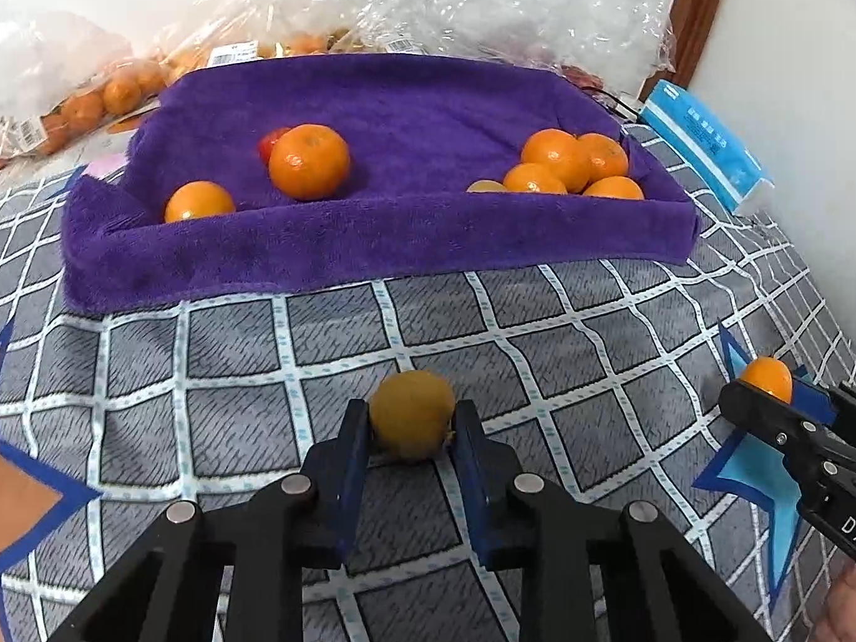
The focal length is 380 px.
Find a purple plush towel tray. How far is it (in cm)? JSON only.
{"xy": [391, 248], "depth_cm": 15.4}
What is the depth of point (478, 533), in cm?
7.0
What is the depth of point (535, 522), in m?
0.07
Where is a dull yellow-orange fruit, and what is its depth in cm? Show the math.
Pixel: (412, 422)
Edges: (370, 419), (453, 412)
Apparent size = sqrt((453 - 370)^2 + (419 - 412)^2) = 83 px
Physical size ≈ 2.5 cm
Depth = focal length * physical size / apparent size = 380 * 2.5 / 83 = 11.4 cm
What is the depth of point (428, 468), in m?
0.12
